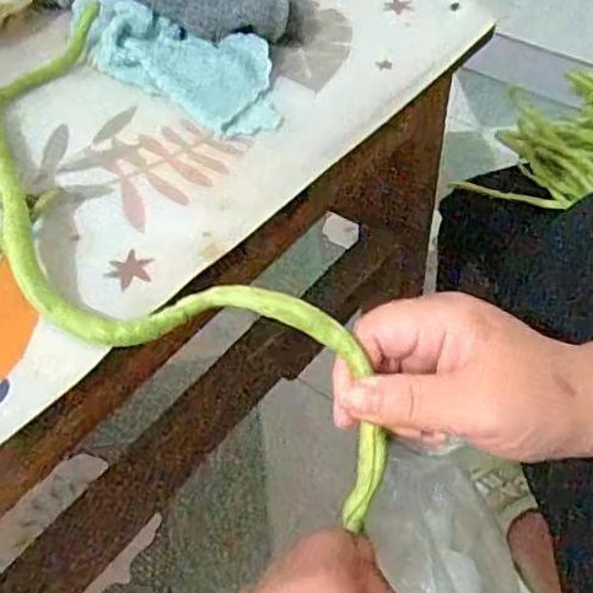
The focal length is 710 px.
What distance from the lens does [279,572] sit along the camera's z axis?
0.936ft

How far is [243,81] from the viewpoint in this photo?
397 millimetres

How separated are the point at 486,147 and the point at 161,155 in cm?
93.2

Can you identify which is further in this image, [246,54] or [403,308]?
[246,54]

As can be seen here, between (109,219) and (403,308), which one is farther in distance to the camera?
(109,219)

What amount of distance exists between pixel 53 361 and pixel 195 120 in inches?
6.30

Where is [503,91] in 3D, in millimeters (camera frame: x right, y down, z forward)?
(376, -372, 1274)

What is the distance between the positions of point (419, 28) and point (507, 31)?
34.27 inches

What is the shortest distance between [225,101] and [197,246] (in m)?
0.106

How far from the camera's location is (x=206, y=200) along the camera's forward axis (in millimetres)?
341

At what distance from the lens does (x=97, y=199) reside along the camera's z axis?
34.7 cm

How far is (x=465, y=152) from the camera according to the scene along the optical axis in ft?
3.896

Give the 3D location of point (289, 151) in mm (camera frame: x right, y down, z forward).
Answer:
(-4, -75, 369)

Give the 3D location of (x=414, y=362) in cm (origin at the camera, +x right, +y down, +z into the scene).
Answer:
(4.8, 2.7, 28.8)

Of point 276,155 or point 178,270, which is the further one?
point 276,155

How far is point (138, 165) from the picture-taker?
362mm

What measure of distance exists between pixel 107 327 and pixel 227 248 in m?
0.067

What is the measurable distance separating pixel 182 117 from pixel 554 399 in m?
0.239

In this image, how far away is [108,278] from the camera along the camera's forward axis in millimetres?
310

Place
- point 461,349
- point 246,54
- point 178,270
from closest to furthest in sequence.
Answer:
point 461,349
point 178,270
point 246,54

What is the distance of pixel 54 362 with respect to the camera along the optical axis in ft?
0.927

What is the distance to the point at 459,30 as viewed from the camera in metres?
0.444

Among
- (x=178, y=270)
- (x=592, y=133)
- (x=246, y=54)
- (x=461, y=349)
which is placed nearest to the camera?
(x=461, y=349)
